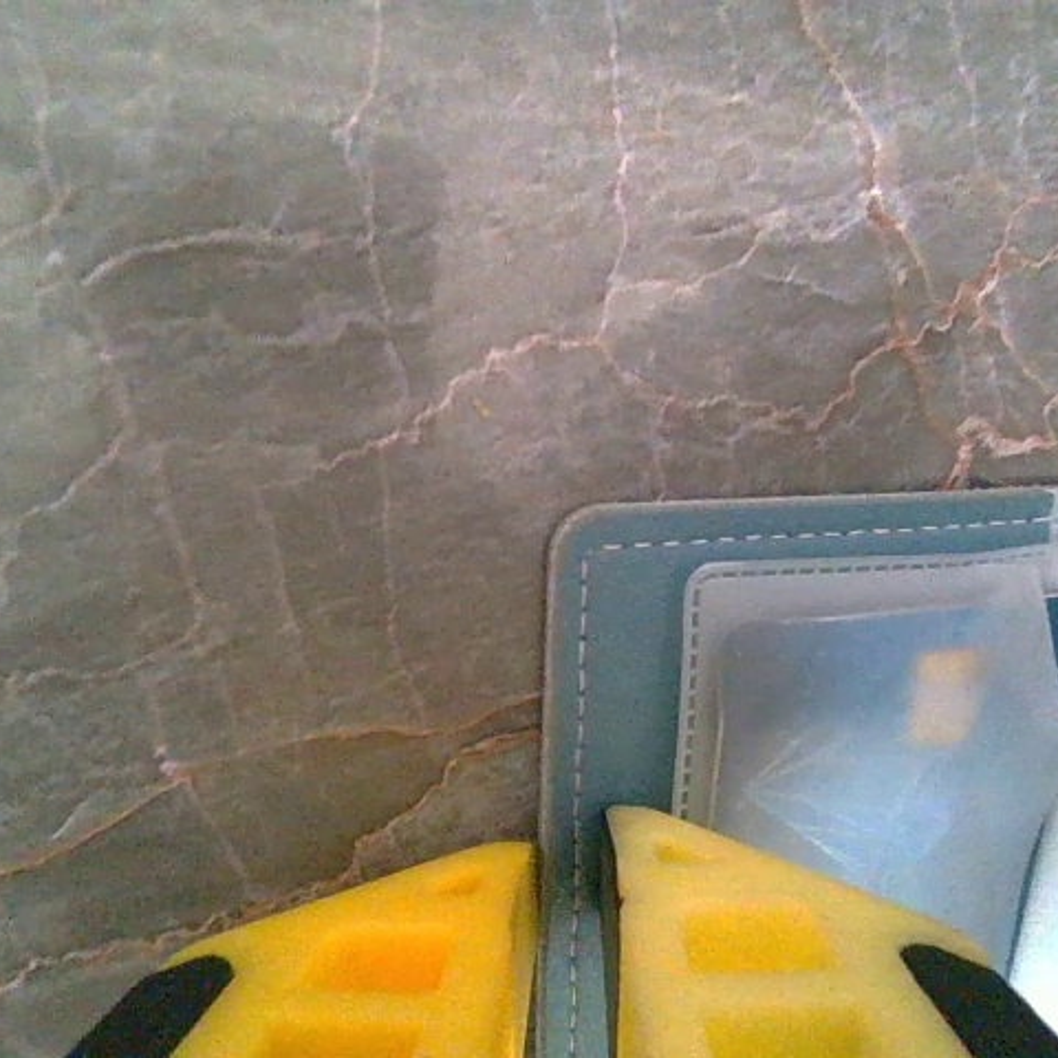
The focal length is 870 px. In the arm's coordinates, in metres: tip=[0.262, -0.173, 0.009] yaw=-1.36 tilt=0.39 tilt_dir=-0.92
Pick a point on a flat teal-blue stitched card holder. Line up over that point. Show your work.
Flat teal-blue stitched card holder: pixel (620, 640)
Spot straight below the gripper: (564, 852)
Offset right in the picture ≈ 0.006 m
Offset up in the picture ≈ 0.023 m
Picture right, in the arm's axes = (cos(yaw), sin(yaw)) = (cos(-1.36), sin(-1.36)) = (0.209, -0.978)
Picture up, in the arm's axes = (-sin(yaw), cos(yaw)) = (0.978, 0.209)
Move = offset right × picture right + offset up × picture up = 0.006 × (0.209, -0.978) + 0.023 × (0.978, 0.209) = (0.024, -0.001) m
Goal = tip + move = (0.262, -0.173) + (0.024, -0.001) = (0.286, -0.174) m
Length of the move = √(0.024² + (-0.001)²) = 0.024 m
Lined up already (within 0.02 m)? 0.024 ≥ 0.02, so no
